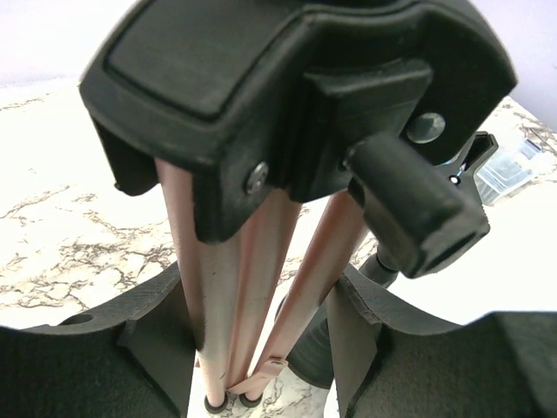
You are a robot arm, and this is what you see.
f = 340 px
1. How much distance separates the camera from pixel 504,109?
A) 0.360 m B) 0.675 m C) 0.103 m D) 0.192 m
B
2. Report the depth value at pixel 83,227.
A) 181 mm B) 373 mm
B
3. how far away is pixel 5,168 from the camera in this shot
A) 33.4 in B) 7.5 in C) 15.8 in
C
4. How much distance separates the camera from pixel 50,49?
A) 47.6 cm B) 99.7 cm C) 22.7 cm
A
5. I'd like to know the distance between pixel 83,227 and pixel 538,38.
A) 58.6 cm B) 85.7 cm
B
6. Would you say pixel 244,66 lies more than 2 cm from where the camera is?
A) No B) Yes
B
